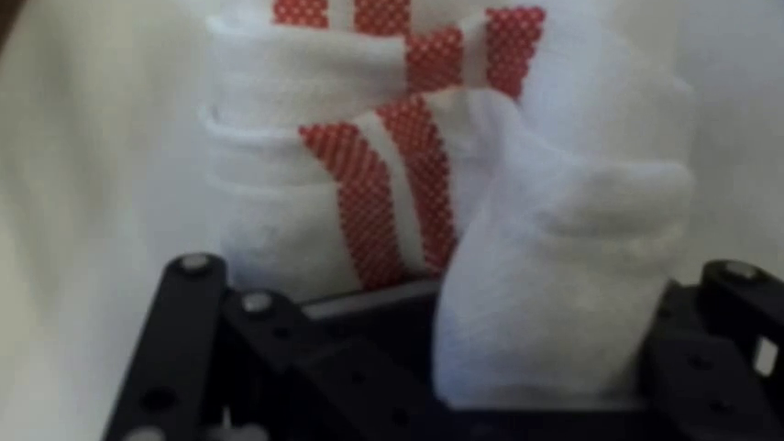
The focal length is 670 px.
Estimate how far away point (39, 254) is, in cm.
17.2
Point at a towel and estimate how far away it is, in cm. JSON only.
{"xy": [449, 120], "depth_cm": 13.0}
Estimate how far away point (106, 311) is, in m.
0.172
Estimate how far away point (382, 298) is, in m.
0.134
